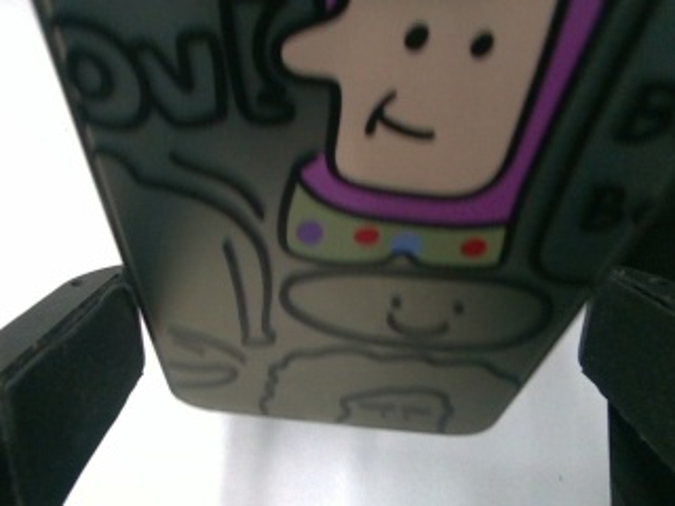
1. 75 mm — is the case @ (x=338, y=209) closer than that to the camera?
Yes.
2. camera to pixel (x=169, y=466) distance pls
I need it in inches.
The camera is 5.8 in from pixel (x=169, y=466).
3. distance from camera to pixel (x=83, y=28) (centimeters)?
Its depth is about 4.5 cm.
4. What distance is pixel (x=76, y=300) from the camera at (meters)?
The depth is 0.070 m.
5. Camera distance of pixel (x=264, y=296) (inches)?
Around 2.7 in.
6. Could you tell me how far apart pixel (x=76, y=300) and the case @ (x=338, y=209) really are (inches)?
That's roughly 1.8 in.
